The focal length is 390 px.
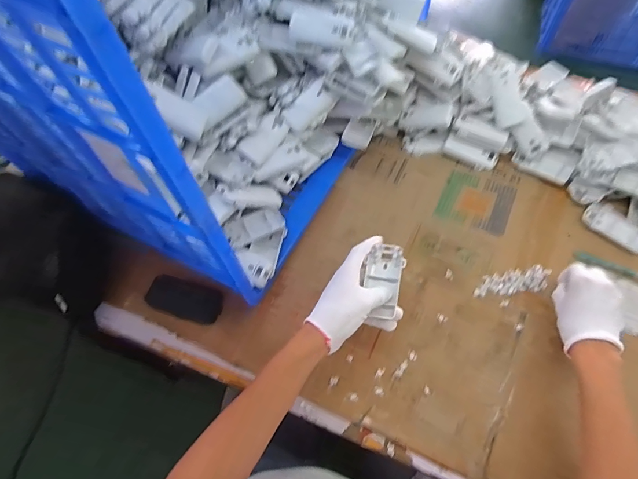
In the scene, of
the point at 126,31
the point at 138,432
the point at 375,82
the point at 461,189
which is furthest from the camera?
the point at 138,432

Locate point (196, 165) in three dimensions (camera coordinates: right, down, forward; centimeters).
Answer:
(-16.4, -9.9, 54.5)

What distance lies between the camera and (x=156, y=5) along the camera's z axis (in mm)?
511

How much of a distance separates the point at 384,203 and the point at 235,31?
337 millimetres

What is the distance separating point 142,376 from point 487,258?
0.909m

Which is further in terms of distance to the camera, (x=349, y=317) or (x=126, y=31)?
(x=126, y=31)

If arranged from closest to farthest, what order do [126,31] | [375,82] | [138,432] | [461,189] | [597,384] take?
1. [597,384]
2. [126,31]
3. [375,82]
4. [461,189]
5. [138,432]

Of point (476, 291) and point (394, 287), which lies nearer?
point (394, 287)

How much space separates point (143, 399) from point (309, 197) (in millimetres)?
773

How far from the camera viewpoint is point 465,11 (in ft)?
6.084

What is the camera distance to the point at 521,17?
1.823 metres

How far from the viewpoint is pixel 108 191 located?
1.671ft

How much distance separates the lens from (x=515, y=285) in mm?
564

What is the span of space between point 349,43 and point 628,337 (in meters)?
0.575

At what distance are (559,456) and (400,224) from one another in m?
0.372

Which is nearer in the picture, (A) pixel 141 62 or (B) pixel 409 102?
(A) pixel 141 62

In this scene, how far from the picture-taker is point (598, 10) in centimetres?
154.8

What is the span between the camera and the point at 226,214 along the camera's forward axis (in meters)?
0.570

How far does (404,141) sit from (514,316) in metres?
0.349

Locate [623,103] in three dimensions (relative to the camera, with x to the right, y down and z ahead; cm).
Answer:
(53.1, -23.6, 67.4)

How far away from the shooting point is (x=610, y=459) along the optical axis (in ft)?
1.236

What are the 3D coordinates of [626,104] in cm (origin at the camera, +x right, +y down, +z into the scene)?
(53.5, -23.4, 67.1)

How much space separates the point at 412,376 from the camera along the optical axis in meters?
0.521
